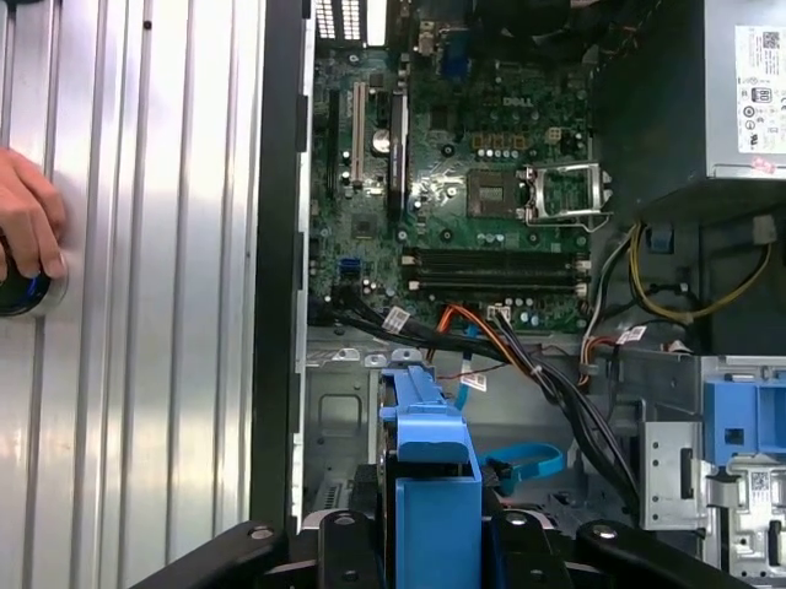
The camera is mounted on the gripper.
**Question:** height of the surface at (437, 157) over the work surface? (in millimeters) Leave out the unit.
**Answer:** 16

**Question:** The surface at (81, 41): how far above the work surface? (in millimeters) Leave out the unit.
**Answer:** 0

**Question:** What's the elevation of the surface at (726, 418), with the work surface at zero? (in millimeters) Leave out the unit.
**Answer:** 167

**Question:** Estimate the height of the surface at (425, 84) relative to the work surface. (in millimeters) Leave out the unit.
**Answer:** 17

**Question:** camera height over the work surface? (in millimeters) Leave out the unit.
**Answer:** 431

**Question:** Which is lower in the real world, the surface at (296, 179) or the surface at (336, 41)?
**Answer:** surface at (336, 41)

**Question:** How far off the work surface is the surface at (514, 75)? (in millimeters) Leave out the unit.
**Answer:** 16

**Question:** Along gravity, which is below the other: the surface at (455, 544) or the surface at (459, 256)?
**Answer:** surface at (459, 256)

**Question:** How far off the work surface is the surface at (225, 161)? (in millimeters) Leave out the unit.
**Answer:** 0

